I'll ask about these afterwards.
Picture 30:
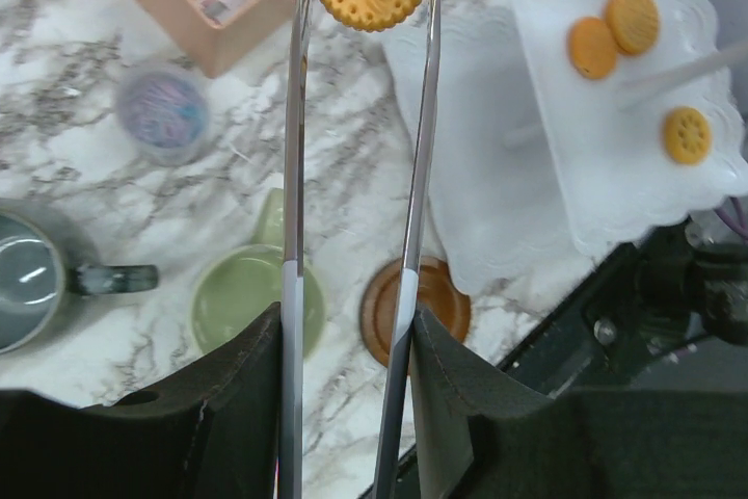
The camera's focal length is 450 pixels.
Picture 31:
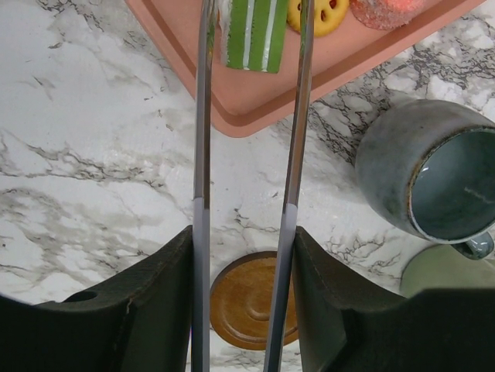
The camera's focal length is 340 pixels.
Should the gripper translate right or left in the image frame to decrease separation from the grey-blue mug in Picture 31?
Right
